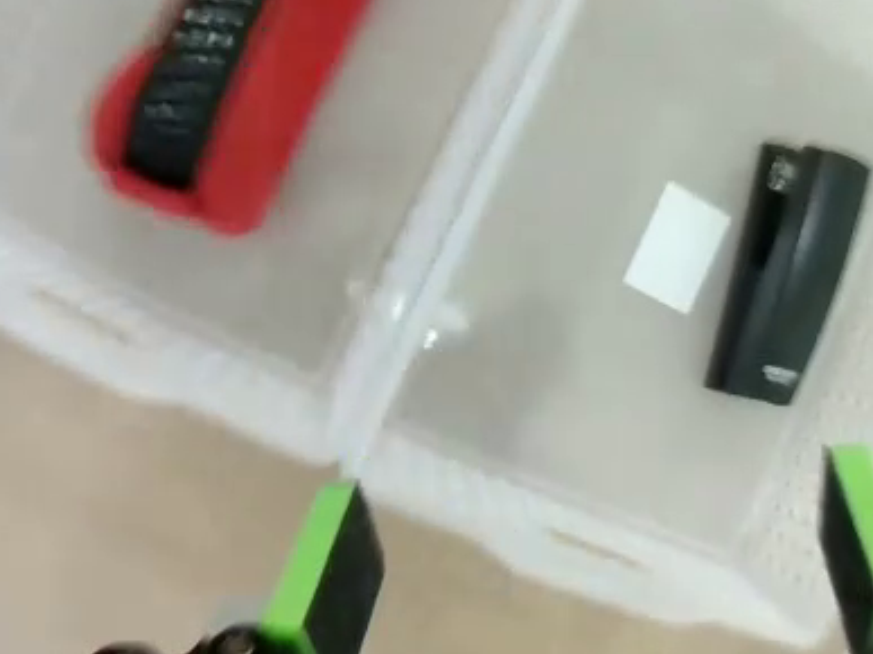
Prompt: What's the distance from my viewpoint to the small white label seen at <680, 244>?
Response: About 36.9 cm from the camera.

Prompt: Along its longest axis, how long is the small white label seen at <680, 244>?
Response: It measures roughly 5.2 cm.

